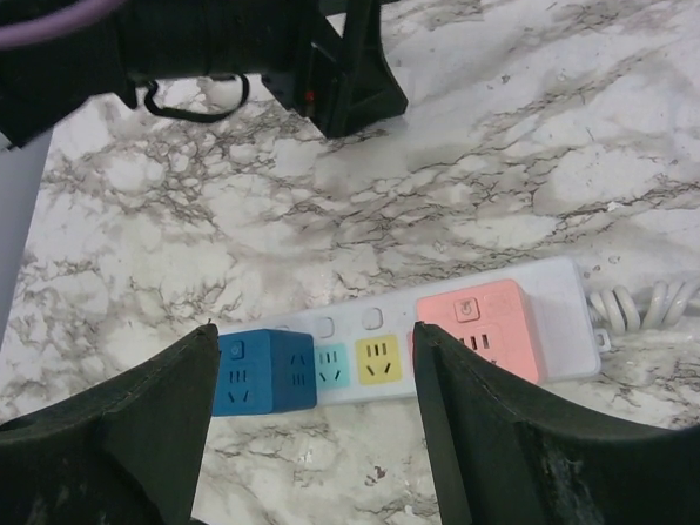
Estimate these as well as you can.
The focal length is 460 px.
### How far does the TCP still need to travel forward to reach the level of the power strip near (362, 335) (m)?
0.113

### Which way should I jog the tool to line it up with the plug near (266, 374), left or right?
left

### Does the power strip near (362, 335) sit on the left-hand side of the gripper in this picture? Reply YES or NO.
NO.

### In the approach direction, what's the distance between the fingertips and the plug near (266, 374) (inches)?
2.9

